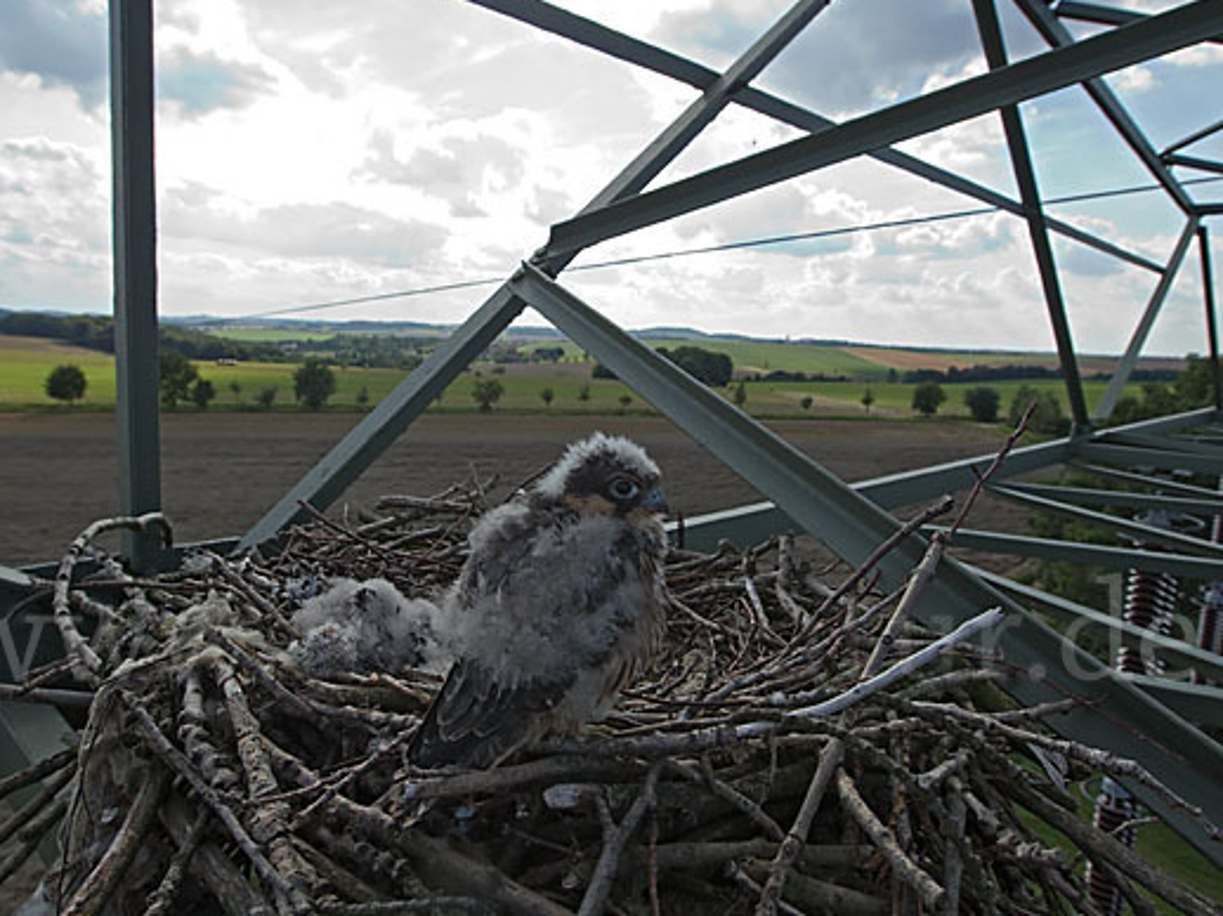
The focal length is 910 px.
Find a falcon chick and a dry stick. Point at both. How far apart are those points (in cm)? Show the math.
Falcon chick: at (551, 607), depth ≈ 57.7 cm
Dry stick: at (515, 777), depth ≈ 53.7 cm
Gap in the image plane ≈ 9.6 cm
Depth gap = 57.7 − 53.7 = 4.0 cm
Total distance = √(gap in the image plane² + depth gap²) = √(9.6² + 4.0²) = 10.4 cm
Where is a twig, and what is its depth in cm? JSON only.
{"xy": [8, 690], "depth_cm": 64.9}
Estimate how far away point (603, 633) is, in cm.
56.7
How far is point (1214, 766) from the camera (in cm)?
65.0
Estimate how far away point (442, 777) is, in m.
0.521
